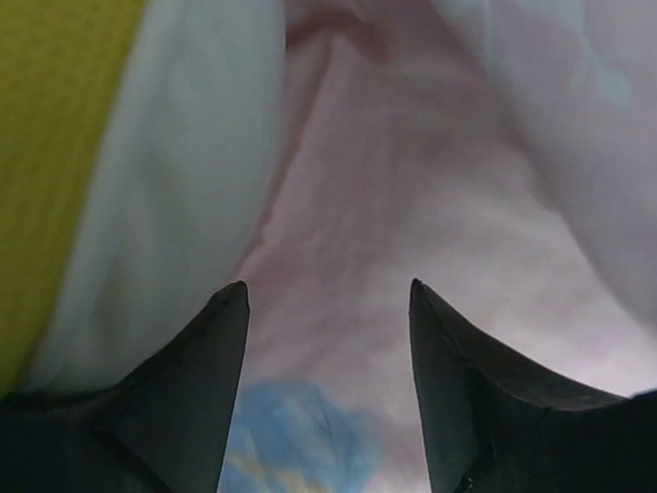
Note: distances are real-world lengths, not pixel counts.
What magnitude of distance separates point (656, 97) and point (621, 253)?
54 mm

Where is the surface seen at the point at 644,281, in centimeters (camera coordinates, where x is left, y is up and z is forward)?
(-10.8, -1.2, 16.9)

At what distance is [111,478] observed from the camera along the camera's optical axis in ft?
0.218

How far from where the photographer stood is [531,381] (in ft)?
0.256

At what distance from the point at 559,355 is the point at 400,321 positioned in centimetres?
6.2

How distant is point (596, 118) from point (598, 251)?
0.159 ft

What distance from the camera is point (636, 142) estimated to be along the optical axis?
14.7cm

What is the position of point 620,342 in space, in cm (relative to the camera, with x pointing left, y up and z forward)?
(-10.7, -3.5, 18.2)

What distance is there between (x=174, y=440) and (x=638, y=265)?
15.5cm

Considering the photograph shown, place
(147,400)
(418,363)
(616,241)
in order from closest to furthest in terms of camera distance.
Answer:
(147,400) → (418,363) → (616,241)

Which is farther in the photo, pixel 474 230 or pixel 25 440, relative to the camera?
pixel 474 230

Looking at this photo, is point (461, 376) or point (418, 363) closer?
point (461, 376)

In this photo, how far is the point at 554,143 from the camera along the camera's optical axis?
0.159 metres

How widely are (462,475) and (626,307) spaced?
0.432ft

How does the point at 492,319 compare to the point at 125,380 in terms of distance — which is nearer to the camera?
the point at 125,380

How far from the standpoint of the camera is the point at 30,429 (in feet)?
0.163

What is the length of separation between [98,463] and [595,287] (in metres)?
0.172

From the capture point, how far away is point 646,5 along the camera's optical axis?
0.130m

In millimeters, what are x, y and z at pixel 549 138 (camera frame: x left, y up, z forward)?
(-71, 35, 159)

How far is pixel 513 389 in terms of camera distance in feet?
0.239

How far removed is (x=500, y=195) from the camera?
181 millimetres

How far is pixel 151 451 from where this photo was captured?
79 millimetres

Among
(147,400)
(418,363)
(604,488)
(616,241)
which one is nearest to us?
(604,488)
